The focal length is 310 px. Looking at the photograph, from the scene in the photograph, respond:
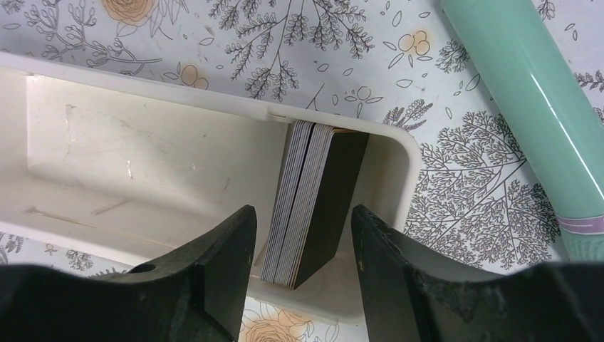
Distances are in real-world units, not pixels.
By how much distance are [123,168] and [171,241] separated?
0.07 meters

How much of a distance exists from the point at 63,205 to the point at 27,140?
6.8cm

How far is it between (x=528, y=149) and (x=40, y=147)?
1.034 feet

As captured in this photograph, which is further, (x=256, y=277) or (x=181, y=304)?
(x=256, y=277)

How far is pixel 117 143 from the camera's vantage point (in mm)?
212

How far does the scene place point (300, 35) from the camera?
0.18 m

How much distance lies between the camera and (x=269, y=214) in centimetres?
20.6

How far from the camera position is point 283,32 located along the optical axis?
0.19 meters

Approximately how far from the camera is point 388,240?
0.10 m

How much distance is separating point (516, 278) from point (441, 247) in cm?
17.5

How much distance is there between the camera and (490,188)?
0.613 feet

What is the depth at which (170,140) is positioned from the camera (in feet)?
0.68

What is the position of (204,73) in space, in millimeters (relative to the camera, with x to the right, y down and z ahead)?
(-65, -65, 199)

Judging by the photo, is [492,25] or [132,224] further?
[132,224]

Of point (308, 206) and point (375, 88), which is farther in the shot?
point (375, 88)

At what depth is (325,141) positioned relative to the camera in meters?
0.14

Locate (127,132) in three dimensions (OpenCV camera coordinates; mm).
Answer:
(-121, -28, 209)

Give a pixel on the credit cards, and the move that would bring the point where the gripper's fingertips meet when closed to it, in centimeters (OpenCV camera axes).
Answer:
[313, 206], offset (0.5, -0.3, -0.4)
